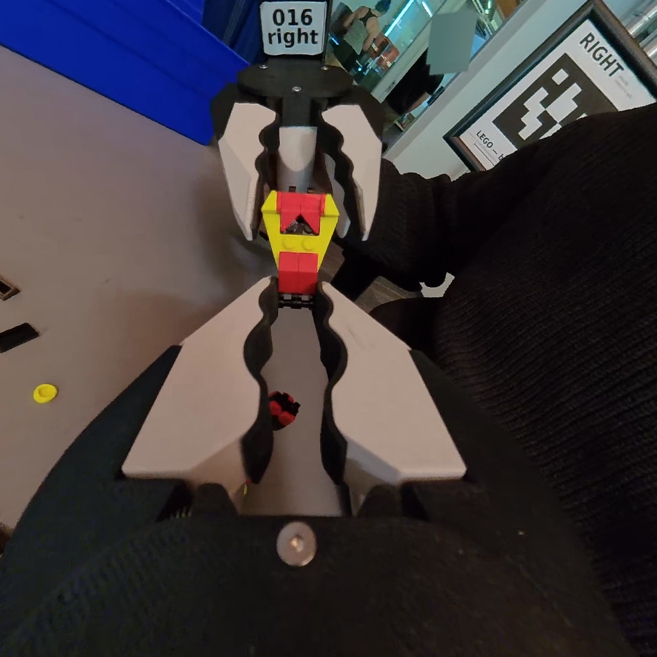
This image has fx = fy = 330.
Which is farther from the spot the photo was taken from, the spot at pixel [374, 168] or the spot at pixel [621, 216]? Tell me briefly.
The farther one is the spot at pixel [621, 216].
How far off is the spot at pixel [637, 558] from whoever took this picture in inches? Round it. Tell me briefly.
7 inches from the camera.
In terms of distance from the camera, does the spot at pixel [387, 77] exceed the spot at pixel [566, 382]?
yes
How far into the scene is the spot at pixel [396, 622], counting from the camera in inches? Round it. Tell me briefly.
2 inches or so.
